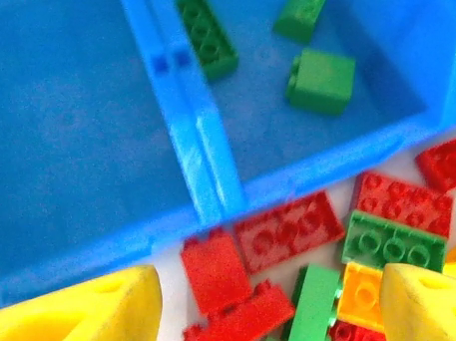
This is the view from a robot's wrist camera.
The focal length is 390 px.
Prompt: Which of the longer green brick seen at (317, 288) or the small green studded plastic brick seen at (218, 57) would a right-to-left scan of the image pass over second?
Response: the small green studded plastic brick

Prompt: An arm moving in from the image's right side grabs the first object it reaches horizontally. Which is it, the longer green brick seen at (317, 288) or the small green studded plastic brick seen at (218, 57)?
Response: the longer green brick

